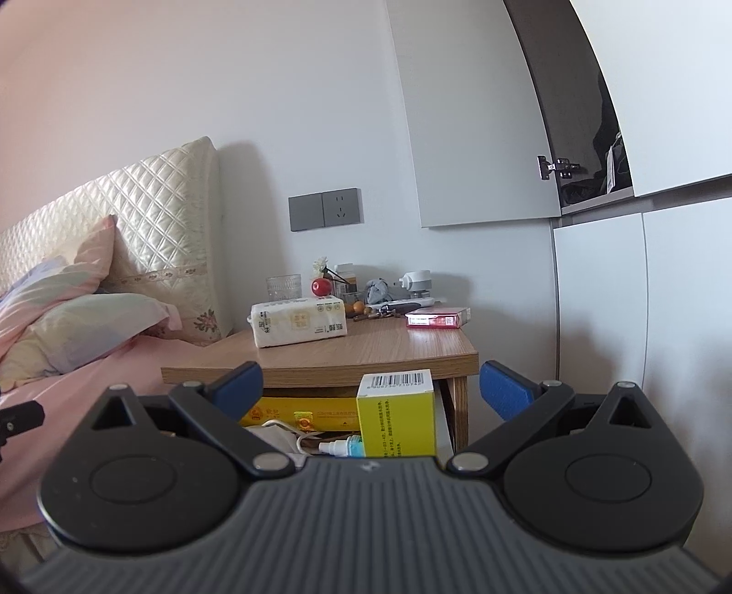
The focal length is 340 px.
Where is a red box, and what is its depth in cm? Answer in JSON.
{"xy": [437, 318], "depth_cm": 48.3}
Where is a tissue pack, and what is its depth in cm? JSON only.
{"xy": [300, 320], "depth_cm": 47.9}
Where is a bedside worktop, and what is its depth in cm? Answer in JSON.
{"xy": [366, 350], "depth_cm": 41.1}
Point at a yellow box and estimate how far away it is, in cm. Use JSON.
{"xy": [397, 414], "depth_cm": 21.9}
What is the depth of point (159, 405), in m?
0.075
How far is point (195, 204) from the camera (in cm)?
73.5
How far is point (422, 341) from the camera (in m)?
0.421
